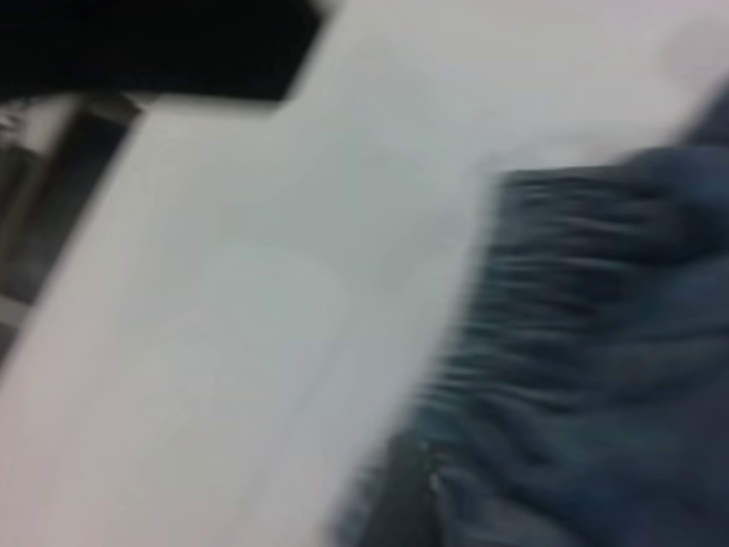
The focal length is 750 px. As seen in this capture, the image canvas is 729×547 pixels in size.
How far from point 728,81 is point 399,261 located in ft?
0.470

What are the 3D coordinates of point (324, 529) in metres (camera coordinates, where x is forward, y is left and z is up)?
(0.309, 0.016, -0.105)

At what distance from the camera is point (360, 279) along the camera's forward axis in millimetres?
346

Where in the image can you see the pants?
[605,354]

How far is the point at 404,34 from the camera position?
0.390 m

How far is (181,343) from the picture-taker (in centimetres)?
43.6

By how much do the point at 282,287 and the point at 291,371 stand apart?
0.049 m

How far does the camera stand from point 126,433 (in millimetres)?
444

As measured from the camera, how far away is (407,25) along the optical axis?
1.283 feet

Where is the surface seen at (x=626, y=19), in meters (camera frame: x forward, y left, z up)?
(0.293, -0.100, 0.097)

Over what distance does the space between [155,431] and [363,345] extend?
0.526 ft

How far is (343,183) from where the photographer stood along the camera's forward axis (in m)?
0.382

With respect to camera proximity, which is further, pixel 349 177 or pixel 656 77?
pixel 349 177

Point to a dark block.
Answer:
(136, 37)

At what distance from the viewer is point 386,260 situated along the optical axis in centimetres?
33.9

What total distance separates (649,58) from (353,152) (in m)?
0.153

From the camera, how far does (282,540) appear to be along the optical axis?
0.324 metres

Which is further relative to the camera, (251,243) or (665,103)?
(251,243)
